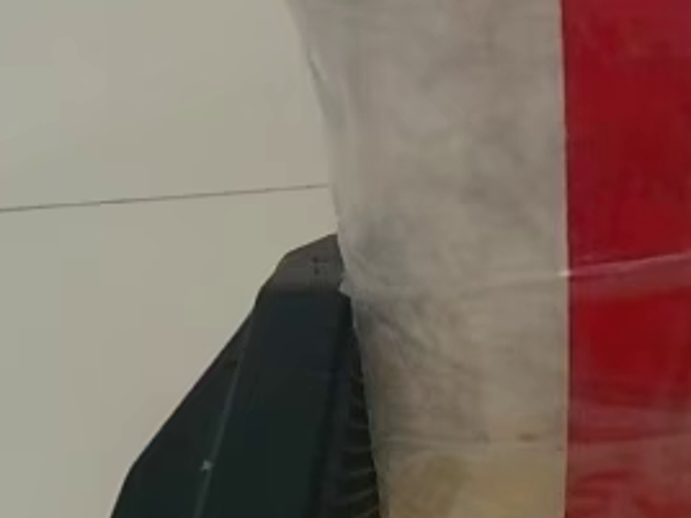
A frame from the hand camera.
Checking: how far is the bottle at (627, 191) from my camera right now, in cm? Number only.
6.0

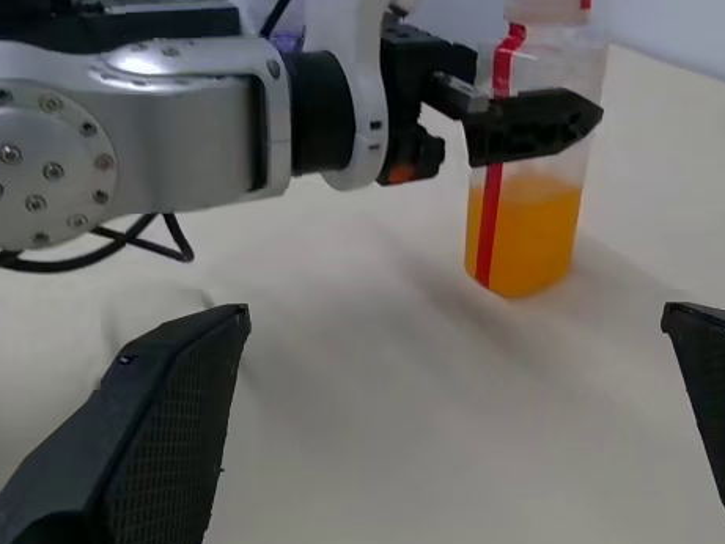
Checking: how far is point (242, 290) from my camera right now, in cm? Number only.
36.4

